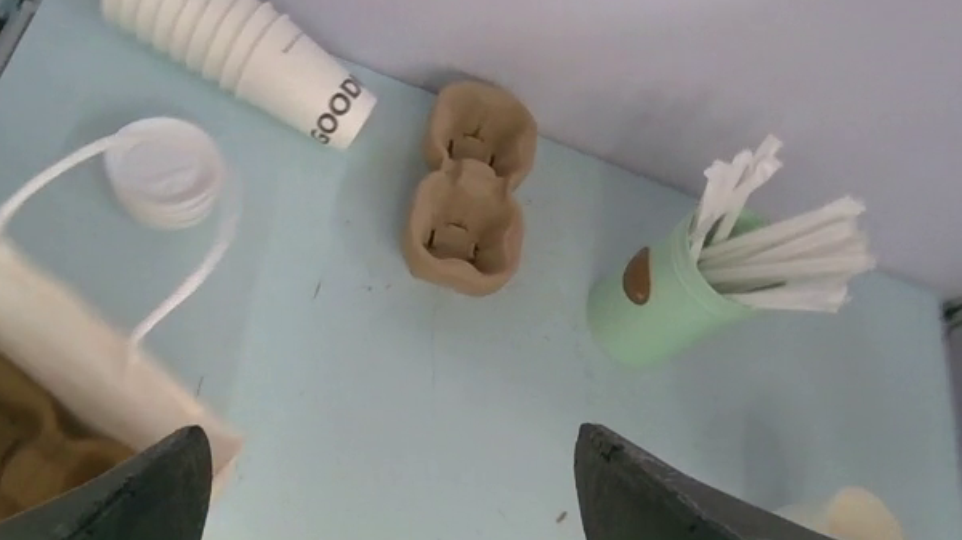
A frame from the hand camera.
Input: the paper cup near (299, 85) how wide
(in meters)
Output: 0.071 m.
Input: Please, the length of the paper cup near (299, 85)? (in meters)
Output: 0.113 m.
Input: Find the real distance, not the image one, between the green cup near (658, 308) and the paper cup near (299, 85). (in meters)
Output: 0.377 m.
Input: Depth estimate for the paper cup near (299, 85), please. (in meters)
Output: 0.612 m.
